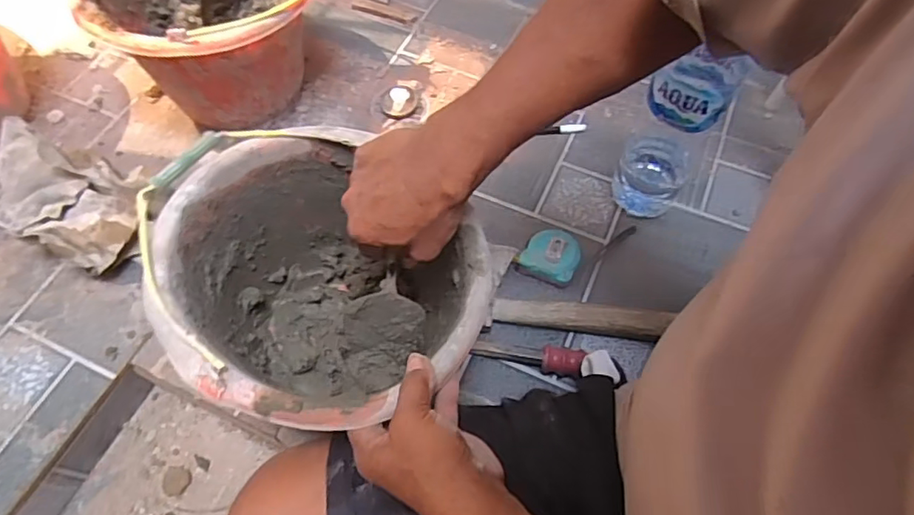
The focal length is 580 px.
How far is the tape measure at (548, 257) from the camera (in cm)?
71.5
